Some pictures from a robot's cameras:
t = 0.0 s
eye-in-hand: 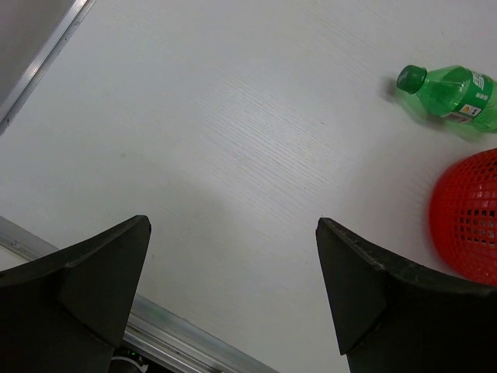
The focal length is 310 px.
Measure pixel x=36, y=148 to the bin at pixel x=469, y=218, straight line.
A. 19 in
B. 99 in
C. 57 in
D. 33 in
A. 19 in
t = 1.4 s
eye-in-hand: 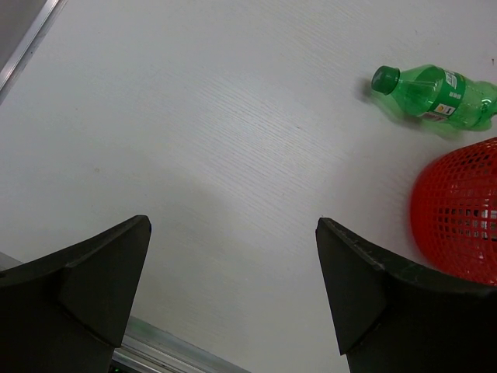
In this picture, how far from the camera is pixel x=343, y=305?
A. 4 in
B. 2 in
A. 4 in
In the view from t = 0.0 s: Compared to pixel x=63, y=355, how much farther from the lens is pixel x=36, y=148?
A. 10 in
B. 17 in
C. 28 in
A. 10 in
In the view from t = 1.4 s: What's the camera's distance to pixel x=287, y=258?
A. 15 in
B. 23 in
A. 15 in
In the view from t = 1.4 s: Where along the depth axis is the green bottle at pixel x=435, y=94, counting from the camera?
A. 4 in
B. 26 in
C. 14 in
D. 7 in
C. 14 in
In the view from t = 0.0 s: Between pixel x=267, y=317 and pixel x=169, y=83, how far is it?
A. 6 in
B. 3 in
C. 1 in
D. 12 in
D. 12 in
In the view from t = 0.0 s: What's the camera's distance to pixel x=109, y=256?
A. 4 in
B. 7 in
A. 4 in
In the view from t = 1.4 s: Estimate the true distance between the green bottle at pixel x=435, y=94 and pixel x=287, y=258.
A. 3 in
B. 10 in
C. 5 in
B. 10 in
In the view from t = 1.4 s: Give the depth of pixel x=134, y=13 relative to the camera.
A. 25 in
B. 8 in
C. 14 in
C. 14 in
